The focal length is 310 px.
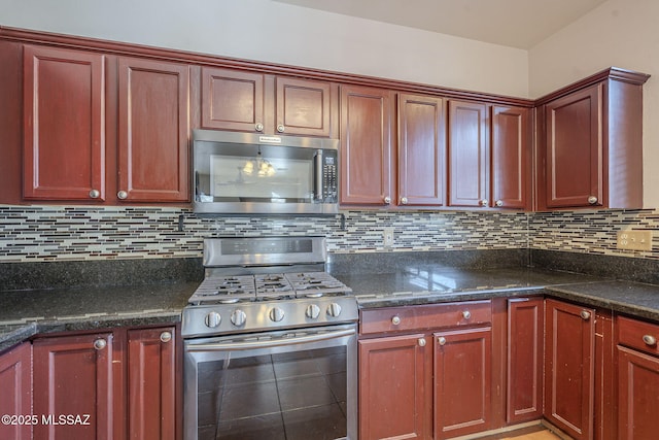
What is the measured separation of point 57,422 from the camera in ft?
3.72

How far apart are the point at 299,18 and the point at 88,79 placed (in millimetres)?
1293

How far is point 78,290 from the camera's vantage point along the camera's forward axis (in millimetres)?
1599

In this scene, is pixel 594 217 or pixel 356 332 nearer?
pixel 356 332

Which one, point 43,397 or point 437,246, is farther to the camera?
point 437,246

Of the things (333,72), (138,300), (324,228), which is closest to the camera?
(138,300)

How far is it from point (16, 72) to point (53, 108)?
0.20 m

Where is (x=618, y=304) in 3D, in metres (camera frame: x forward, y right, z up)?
(1.33, 1.26, -0.37)

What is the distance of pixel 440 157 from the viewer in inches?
75.6

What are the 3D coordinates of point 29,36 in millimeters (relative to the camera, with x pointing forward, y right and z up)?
(1352, -1324, 809)

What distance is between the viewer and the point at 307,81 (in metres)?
1.70

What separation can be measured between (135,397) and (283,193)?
42.3 inches

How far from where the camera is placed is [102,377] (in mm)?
1172

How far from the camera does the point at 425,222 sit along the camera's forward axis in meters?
2.23

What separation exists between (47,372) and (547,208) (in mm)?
2703

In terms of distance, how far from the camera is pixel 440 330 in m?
1.54

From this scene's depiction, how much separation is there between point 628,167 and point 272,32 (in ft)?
7.40

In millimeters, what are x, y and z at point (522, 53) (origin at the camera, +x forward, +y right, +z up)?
(2484, 1566, 1353)

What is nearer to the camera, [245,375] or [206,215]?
[245,375]

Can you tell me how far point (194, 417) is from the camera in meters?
1.24

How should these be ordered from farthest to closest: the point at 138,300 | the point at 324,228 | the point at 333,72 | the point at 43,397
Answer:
the point at 324,228, the point at 333,72, the point at 138,300, the point at 43,397

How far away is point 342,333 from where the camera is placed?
4.54 feet

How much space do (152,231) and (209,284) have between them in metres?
0.52
